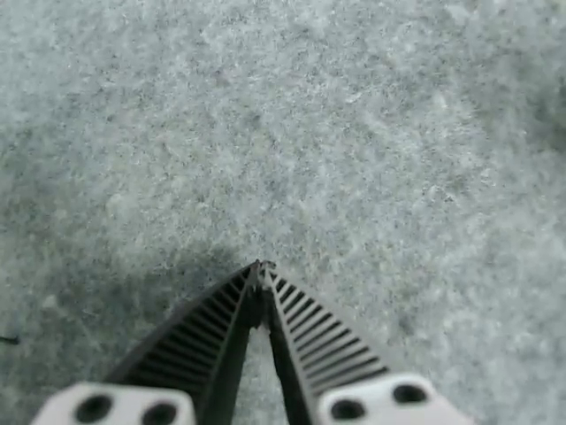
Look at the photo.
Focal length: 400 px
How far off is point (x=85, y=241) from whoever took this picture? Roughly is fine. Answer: 0.16 m
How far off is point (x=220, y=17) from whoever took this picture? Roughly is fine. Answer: 0.18 m
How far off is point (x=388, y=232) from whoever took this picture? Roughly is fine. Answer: 0.15 m
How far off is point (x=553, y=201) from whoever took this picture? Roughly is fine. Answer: 0.15 m
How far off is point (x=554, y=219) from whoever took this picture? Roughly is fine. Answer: 0.15 m
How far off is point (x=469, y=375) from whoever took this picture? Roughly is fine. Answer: 0.14 m
